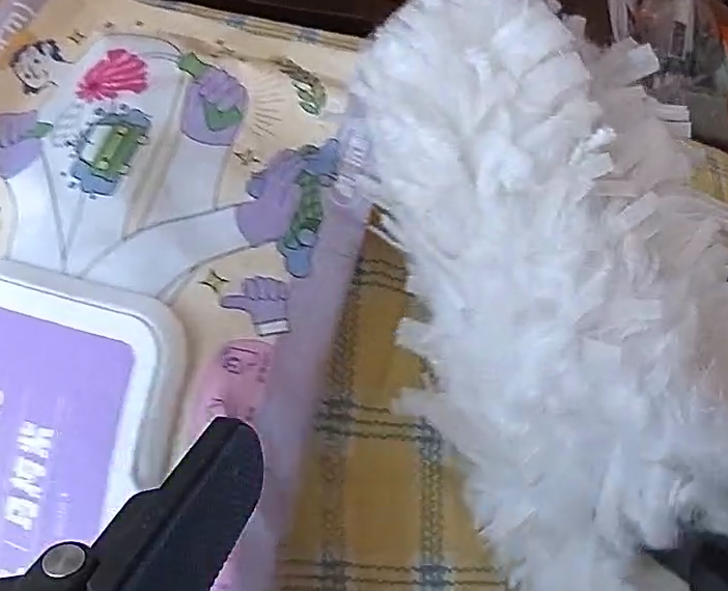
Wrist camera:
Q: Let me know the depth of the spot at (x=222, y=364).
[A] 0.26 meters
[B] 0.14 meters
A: B
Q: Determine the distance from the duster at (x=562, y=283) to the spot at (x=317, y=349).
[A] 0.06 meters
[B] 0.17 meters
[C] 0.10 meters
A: A
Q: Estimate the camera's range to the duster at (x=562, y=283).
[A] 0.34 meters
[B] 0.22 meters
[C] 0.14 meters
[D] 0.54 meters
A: C
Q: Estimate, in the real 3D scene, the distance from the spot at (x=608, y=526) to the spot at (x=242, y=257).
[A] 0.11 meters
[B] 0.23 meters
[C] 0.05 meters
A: A
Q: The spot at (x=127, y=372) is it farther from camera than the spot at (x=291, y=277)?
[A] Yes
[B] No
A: B
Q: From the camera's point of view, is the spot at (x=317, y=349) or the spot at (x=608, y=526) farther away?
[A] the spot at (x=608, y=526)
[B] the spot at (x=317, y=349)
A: B
